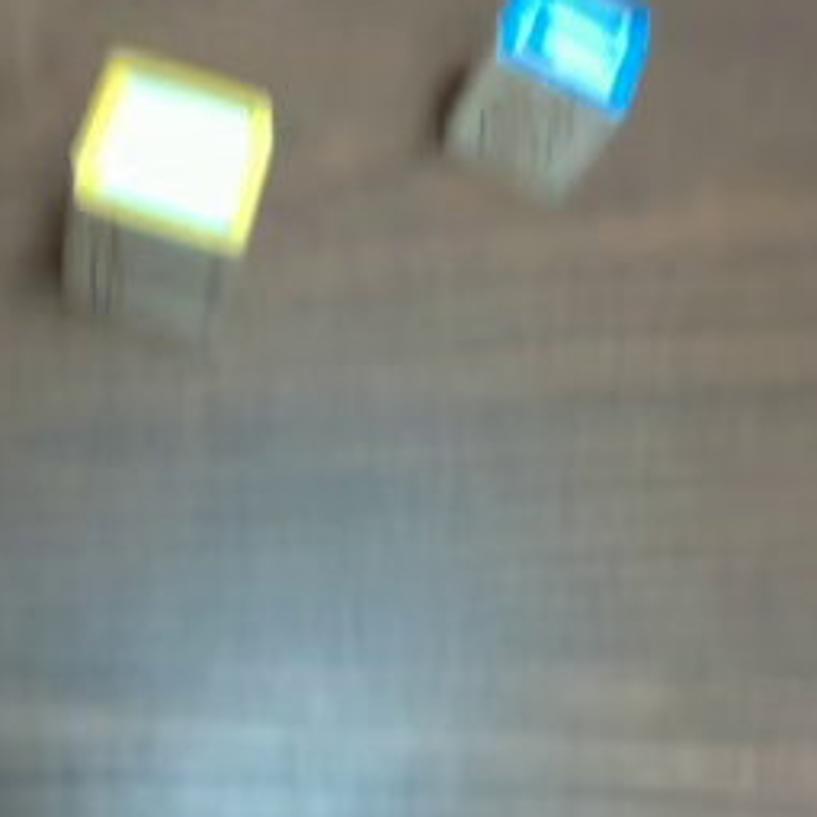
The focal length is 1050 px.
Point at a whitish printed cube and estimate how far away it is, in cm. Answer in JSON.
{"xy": [543, 104], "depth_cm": 21.6}
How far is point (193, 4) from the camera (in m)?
0.236
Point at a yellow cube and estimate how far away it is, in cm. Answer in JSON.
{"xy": [174, 139], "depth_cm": 17.5}
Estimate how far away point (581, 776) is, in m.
0.176
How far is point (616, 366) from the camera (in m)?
0.218
